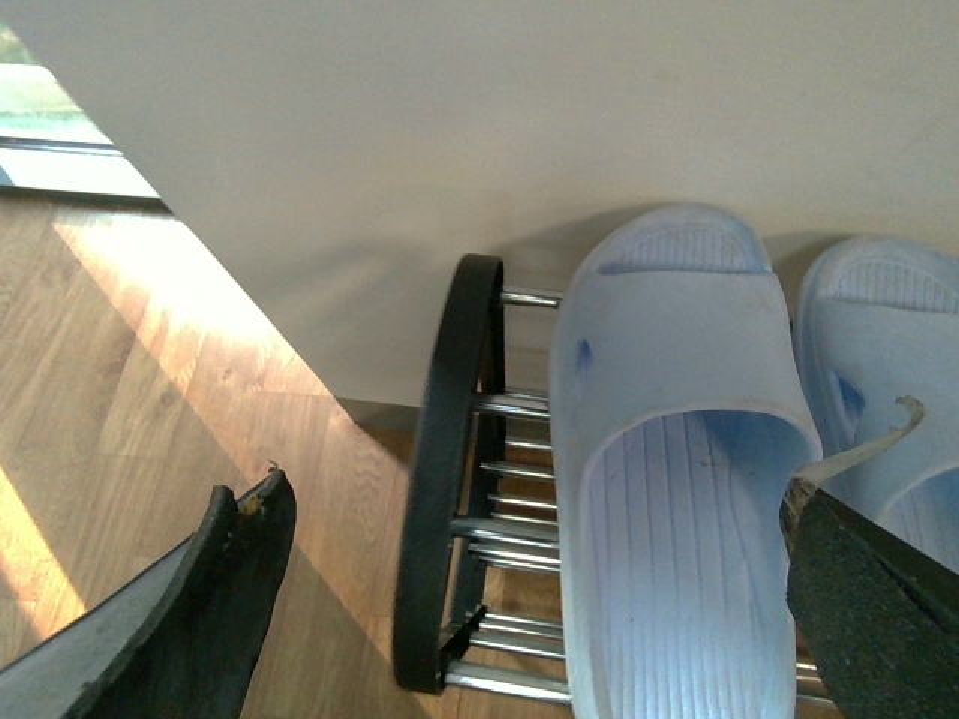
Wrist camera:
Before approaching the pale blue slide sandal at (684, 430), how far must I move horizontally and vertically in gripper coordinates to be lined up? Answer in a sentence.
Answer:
The gripper should go 8.1 centimeters to the right and 8.4 centimeters down.
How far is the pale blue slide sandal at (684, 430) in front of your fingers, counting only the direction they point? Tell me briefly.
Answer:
Looks like 13.4 centimeters.
